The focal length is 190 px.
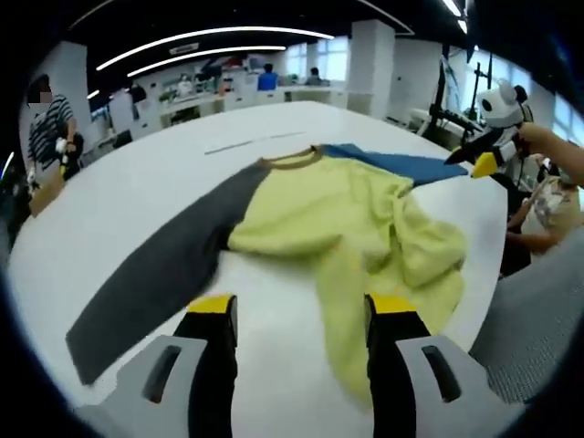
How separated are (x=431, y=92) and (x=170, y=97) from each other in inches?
250.58

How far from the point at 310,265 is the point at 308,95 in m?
3.467

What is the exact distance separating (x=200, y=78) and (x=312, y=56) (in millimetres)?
3412

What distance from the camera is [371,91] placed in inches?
131.12

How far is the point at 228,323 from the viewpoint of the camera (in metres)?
0.077

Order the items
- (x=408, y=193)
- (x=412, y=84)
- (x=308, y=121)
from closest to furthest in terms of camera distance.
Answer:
1. (x=408, y=193)
2. (x=308, y=121)
3. (x=412, y=84)

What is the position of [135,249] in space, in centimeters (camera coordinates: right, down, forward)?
(-21.9, 4.6, 18.6)

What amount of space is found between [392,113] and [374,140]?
4.842m

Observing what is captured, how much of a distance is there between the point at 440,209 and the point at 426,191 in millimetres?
54

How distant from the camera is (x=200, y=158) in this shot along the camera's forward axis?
0.394 metres

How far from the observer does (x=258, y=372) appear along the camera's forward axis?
0.107 m

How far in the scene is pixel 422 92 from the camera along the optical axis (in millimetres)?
3175

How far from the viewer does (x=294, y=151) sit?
1.334 ft

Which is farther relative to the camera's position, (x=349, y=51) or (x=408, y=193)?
(x=349, y=51)

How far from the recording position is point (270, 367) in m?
0.111

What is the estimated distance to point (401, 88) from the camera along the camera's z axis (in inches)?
140.21

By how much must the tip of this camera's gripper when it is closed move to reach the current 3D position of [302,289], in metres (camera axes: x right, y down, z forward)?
(0.005, 0.017, 0.042)

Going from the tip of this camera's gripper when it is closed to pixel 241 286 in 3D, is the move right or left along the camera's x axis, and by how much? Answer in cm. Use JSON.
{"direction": "left", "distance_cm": 5.2}

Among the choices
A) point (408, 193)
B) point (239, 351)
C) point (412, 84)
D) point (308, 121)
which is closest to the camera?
point (239, 351)

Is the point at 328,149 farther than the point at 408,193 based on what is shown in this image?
Yes

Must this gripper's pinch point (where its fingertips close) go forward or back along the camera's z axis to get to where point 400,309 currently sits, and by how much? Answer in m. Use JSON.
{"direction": "back", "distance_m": 0.042}

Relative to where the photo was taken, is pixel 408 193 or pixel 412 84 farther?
pixel 412 84

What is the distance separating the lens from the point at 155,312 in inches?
5.12

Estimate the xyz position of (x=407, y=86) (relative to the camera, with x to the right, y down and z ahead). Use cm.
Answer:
(261.0, -312.9, 340.2)

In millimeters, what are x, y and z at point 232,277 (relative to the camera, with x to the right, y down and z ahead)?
(-66, 61, 173)

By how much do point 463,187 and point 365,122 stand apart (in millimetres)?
474

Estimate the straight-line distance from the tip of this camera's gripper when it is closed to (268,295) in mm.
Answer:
49
